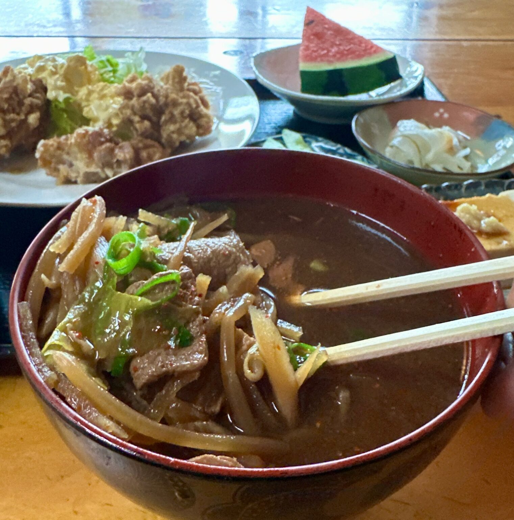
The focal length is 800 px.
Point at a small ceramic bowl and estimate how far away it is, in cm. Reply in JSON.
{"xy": [326, 107], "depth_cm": 48.1}
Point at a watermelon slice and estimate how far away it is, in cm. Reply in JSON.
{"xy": [341, 59], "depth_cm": 52.8}
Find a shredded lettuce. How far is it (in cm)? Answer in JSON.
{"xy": [117, 64], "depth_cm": 51.2}
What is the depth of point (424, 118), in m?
0.50
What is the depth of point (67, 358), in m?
0.29
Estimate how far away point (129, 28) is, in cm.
63.6
